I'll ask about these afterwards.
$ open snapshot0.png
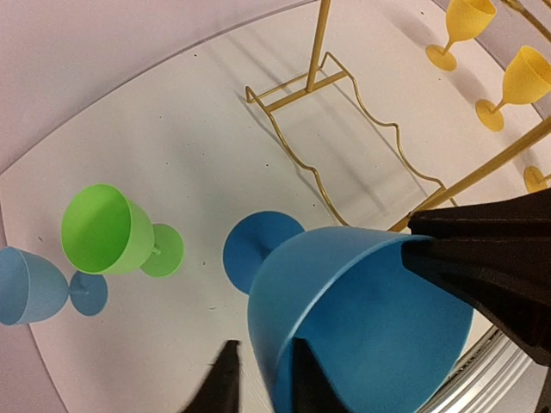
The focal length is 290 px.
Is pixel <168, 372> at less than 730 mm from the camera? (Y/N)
Y

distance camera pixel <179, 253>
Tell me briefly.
About 387 mm.

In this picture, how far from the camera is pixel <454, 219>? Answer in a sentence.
The camera is 81 mm from pixel <454, 219>.

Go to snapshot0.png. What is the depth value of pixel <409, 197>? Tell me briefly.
Around 404 mm.

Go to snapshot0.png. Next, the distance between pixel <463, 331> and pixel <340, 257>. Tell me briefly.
Estimated: 76 mm.

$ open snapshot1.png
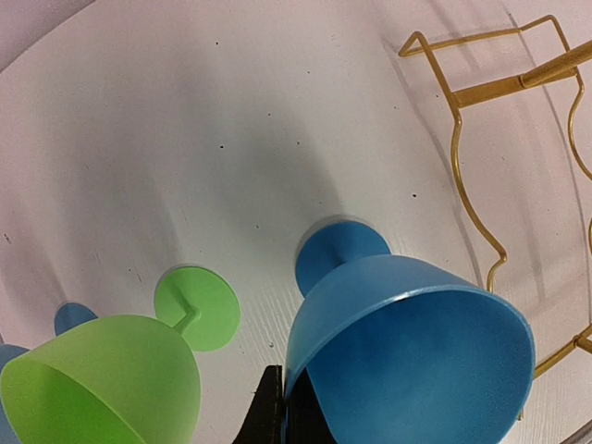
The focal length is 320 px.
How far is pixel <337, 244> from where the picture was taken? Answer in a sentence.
The depth is 234 mm.

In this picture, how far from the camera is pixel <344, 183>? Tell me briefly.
Around 232 mm.

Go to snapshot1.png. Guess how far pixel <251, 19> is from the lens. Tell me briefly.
Close to 226 mm.

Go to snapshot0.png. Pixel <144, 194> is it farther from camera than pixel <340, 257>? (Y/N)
Y

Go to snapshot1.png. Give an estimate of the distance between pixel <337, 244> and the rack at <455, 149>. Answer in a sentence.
I'd say 116 mm.

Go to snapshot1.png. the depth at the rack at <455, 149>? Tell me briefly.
Roughly 209 mm.

